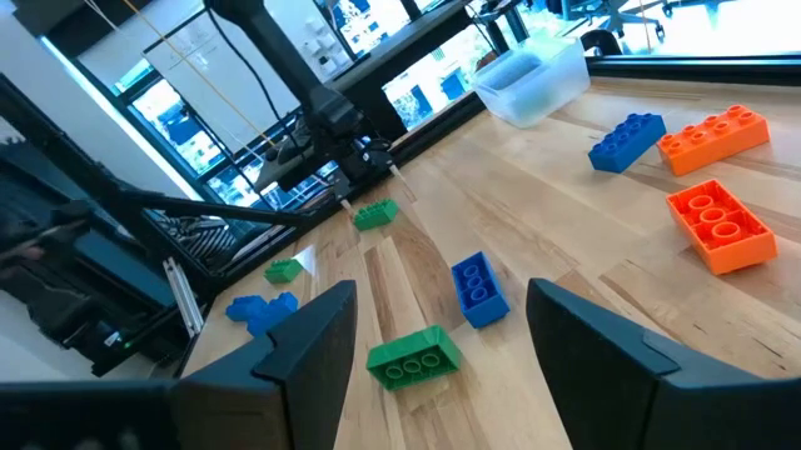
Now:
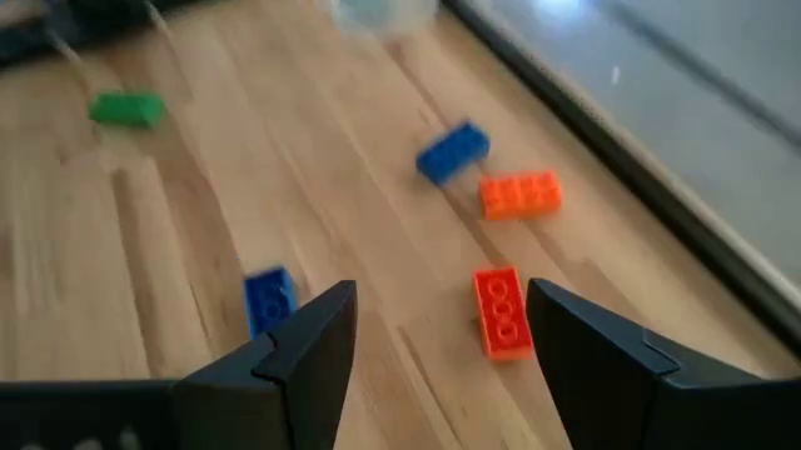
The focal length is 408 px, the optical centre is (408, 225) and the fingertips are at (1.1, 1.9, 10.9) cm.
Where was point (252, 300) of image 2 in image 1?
[458, 276]
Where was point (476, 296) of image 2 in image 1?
[677, 217]
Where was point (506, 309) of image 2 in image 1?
[718, 215]
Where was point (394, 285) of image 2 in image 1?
[589, 248]
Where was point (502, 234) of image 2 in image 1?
[701, 178]
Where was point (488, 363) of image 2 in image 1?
[717, 278]
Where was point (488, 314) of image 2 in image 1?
[696, 225]
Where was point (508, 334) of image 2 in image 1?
[730, 233]
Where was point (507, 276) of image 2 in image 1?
[710, 190]
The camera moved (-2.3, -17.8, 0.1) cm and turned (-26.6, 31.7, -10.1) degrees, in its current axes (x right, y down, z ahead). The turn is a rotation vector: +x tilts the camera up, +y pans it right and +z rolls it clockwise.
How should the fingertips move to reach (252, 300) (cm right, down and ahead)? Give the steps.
Same point in image 1: (458, 276)
Lens distortion: small
Without the rotation = (458, 276) rotated by (26.6, -31.7, 10.1) degrees = (221, 58)
Parallax in y = 58 - 300 = -242 px
Pixels from centre = 58 - 225 = -167 px
Depth = (focal length * move down - pixels from centre * move ahead) / parallax = (408 * (-17.8) - (-167) * 0.1) / (-242) = (-7262.4 - (-16.7)) / (-242) = -7245.7 / (-242) = 29.9 cm
Right of the camera ≈ -11.6 cm
Down from the camera ≈ 5.5 cm
From the fingertips = (right, down, depth) - fingertips = (-11.6, 5.5, 29.9) - (1.1, 1.9, 10.9) = (-12.7, 3.6, 19.0) cm
Would the fingertips close on that exact spot? no
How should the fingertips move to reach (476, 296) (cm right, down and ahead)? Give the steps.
Same point in image 1: (677, 217)
Lens distortion: small
Without the rotation = (677, 217) rotated by (26.6, -31.7, 10.1) degrees = (443, 54)
Parallax in y = 54 - 296 = -242 px
Pixels from centre = 54 - 225 = -171 px
Depth = (focal length * move down - pixels from centre * move ahead) / parallax = (408 * (-17.8) - (-171) * 0.1) / (-242) = (-7262.4 - (-17.1)) / (-242) = -7245.3 / (-242) = 29.9 cm
Right of the camera = (x - centre x) * depth / focal length = (476 - 408) * 29.9 / 408 = 5.0 cm
Down from the camera = (y - centre y) * depth / focal length = (296 - 225) * 29.9 / 408 = 5.2 cm
From the fingertips = (right, down, depth) - fingertips = (5.0, 5.2, 29.9) - (1.1, 1.9, 10.9) = (3.9, 3.3, 19.0) cm
Would the fingertips close on that exact spot? no
